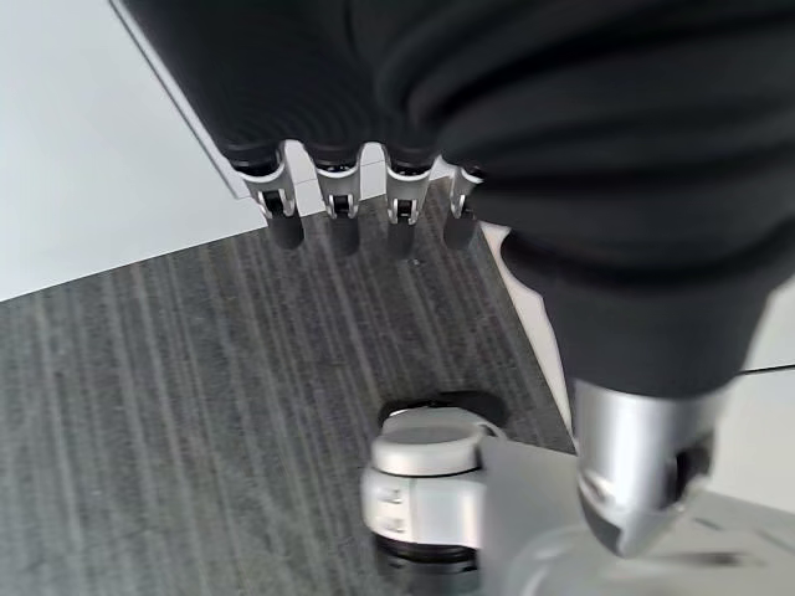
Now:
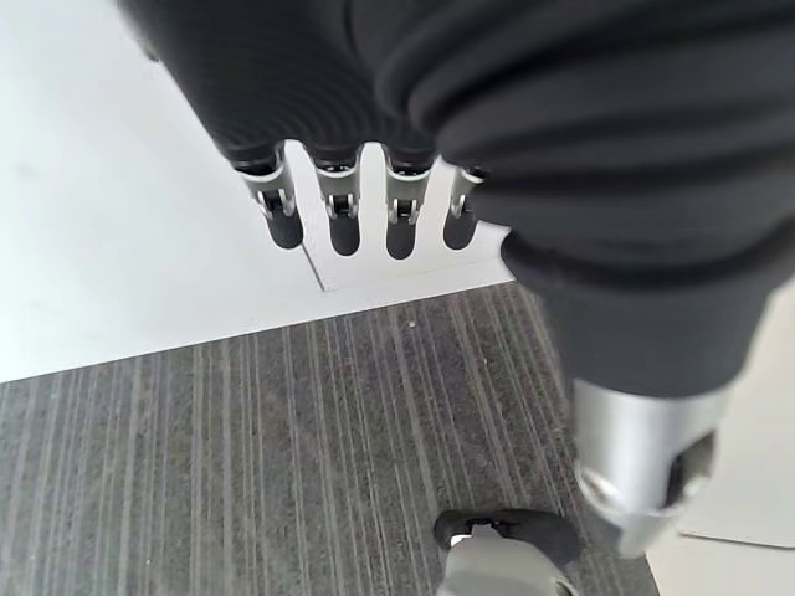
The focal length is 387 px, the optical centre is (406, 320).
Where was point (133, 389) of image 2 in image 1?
[39, 327]
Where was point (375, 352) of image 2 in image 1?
[305, 263]
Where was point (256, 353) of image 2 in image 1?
[174, 275]
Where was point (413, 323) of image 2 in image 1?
hidden
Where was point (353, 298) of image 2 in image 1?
hidden
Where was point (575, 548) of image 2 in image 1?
[503, 417]
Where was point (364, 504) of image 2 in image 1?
[311, 408]
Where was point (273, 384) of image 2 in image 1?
[199, 306]
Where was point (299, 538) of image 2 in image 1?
[251, 447]
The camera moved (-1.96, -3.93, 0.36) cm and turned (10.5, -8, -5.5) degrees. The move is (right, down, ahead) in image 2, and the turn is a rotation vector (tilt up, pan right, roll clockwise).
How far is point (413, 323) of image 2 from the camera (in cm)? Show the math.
Same point in image 1: hidden, so can't triangulate
Estimated depth ≈ 68.3 cm
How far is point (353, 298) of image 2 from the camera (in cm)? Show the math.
Same point in image 1: hidden, so can't triangulate
Estimated depth ≈ 66.0 cm
